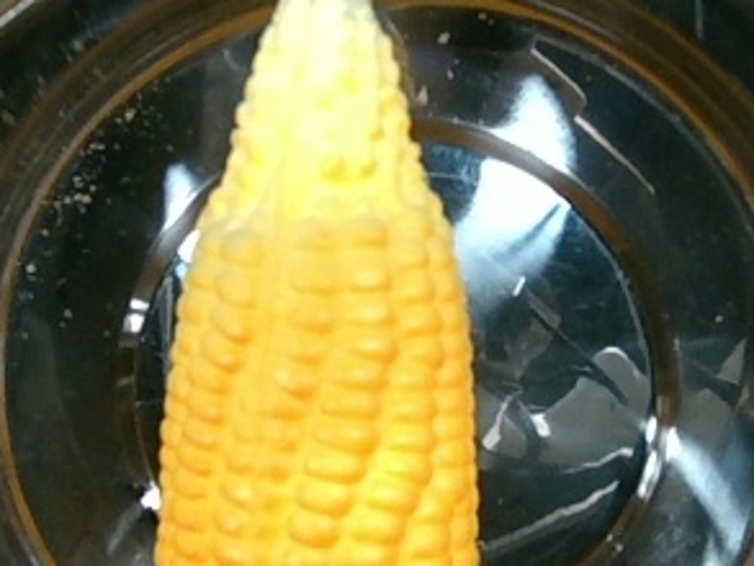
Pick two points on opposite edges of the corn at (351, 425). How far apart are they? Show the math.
Physical size ≈ 4.3 cm
Opposite edges: (165, 419), (471, 430)
Size in the image = sqrt((471 - 165)^2 + (430 - 419)^2) = 306 px
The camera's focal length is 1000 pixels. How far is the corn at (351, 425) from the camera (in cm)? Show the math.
Depth = focal length * physical size / size in the image = 1000 * 4.3 / 306 = 14.1 cm
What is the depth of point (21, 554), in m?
0.217
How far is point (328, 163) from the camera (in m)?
0.135
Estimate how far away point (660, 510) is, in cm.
25.5
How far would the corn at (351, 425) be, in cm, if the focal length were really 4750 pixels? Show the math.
Depth = focal length * physical size / size in the image = 4750 * 4.3 / 306 = 66.7 cm
